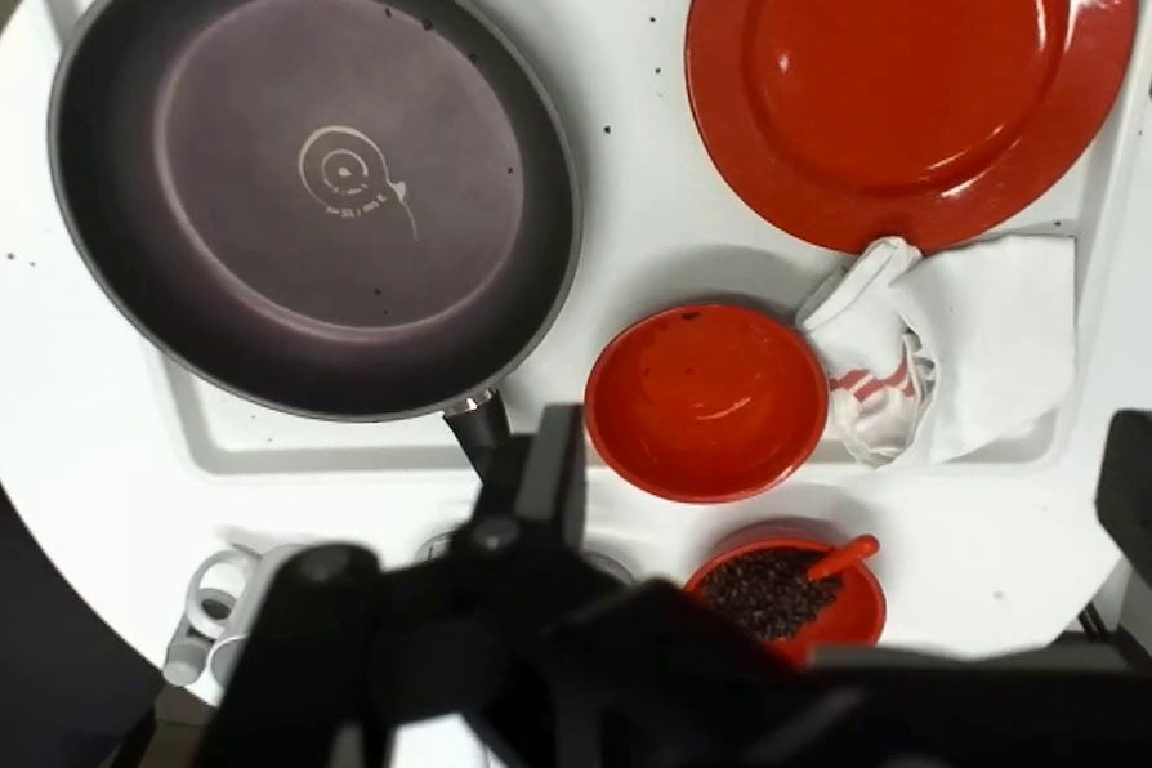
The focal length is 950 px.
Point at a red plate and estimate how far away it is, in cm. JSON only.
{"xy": [915, 3], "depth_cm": 55.1}
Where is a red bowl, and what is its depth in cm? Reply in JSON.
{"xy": [709, 383], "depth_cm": 68.5}
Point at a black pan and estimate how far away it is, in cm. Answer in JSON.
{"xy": [315, 174], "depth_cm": 61.1}
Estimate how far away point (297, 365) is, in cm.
65.3
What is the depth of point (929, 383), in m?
0.64
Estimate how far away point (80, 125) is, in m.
0.56
